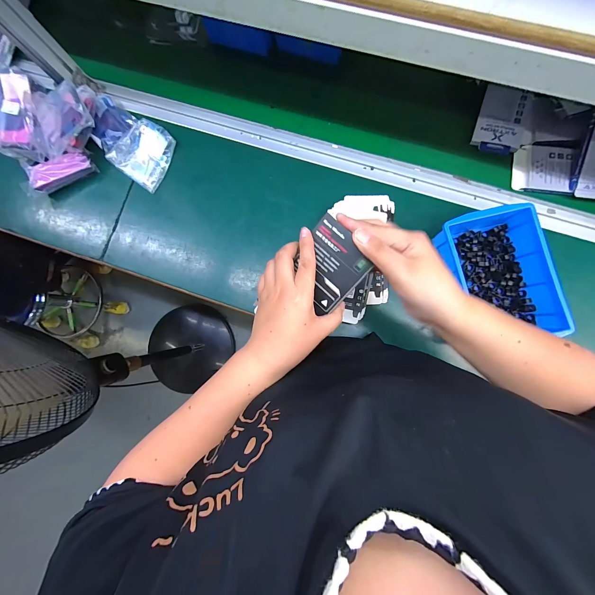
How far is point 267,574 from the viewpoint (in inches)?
4.85

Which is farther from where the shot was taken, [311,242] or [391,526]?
[311,242]

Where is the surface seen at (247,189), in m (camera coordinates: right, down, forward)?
(-0.092, -0.196, 0.482)

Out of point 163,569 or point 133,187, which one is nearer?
point 163,569

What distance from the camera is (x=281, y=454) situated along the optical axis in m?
0.171

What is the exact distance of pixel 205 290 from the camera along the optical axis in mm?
469

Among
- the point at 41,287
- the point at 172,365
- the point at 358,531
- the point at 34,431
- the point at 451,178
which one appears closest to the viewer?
the point at 358,531

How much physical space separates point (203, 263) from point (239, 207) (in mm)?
122

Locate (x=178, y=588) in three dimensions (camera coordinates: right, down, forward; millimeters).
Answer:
(-57, 139, 126)

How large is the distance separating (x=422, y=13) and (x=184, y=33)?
0.509 metres

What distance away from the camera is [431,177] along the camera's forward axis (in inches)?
18.38

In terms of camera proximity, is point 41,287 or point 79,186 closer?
point 79,186

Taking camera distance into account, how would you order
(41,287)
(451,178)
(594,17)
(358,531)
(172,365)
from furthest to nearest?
(172,365)
(41,287)
(451,178)
(594,17)
(358,531)

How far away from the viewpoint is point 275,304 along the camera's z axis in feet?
0.888

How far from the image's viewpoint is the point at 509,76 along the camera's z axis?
281 mm

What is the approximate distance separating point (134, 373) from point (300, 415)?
1.148 m

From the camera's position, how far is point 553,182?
44.0 cm

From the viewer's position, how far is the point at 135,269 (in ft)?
1.583

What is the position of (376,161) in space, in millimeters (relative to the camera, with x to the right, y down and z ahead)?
(144, -248, 482)

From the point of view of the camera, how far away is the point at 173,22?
522 mm

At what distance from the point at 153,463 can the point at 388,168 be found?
1.763ft

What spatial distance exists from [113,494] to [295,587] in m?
0.191

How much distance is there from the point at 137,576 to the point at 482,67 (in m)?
0.499
